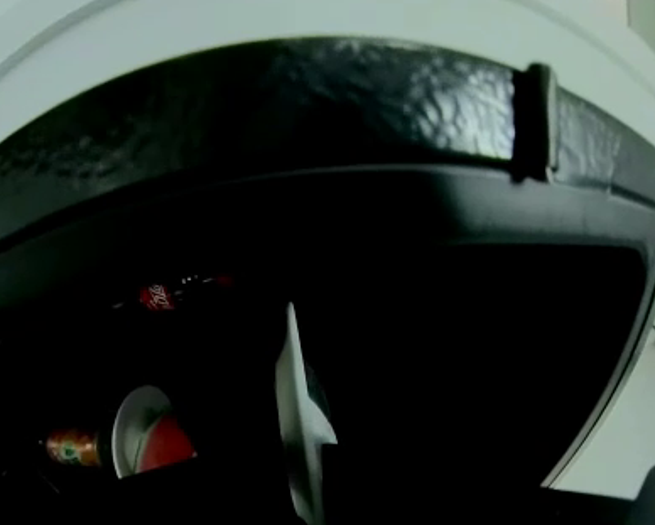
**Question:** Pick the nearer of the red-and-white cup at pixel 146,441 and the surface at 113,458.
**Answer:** the surface at 113,458

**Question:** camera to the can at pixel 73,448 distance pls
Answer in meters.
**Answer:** 0.185 meters

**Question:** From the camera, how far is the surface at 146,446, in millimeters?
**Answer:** 188 millimeters

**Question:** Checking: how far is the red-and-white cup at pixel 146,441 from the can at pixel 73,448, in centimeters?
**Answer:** 15.3 centimeters

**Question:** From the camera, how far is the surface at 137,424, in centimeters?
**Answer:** 19.9 centimeters

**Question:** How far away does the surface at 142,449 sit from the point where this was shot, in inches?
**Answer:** 7.2 inches

